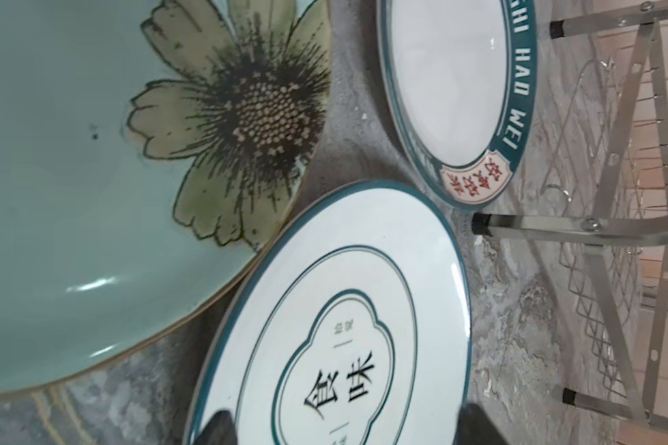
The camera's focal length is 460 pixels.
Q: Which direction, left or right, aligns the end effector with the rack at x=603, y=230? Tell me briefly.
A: The rack at x=603, y=230? right.
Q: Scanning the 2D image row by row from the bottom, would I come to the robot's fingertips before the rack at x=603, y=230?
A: Yes.
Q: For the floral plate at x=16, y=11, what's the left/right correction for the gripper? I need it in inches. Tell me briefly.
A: It's 3.7 inches to the left.
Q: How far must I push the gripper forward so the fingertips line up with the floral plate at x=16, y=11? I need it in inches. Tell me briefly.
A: Roughly 2.8 inches.
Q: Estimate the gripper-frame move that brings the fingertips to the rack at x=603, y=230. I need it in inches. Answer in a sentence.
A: It's 6.1 inches to the right, 2.8 inches down and 6.8 inches forward.
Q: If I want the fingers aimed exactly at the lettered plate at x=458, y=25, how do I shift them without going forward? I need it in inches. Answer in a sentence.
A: 2.8 inches to the right and 1.2 inches up should do it.
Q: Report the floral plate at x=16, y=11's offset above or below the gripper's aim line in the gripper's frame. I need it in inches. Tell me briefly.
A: Move 2.6 inches up.
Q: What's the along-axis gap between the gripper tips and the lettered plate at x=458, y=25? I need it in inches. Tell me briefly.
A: Close to 9.7 inches.
